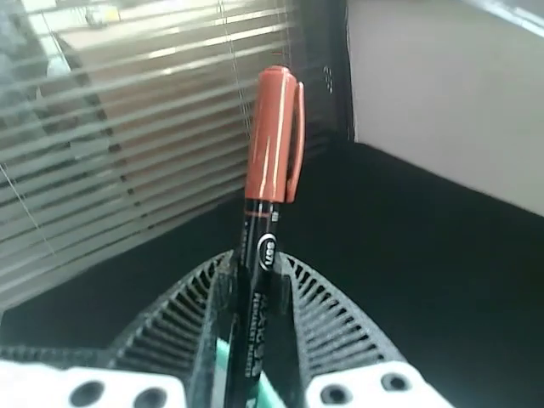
- How far does the pen at (x=272, y=170) lie from the point of view of this shot (cm)? Number only.
= 12.7
- Please report the distance between the lens and the point at (x=82, y=288). [cm] Number only.
= 55.8
- The pen at (x=272, y=170) to the point at (x=82, y=288), how far (cm)? Number only.
= 53.4
- How much more remote from the camera is the point at (x=157, y=43) than the point at (x=507, y=104) (cm)? Number only.
= 8.6
- What is the depth value of the point at (x=253, y=207) (cm)? Number only.
= 12.9
- How far back from the lens is the point at (x=145, y=14) (cm)? Number only.
= 52.5
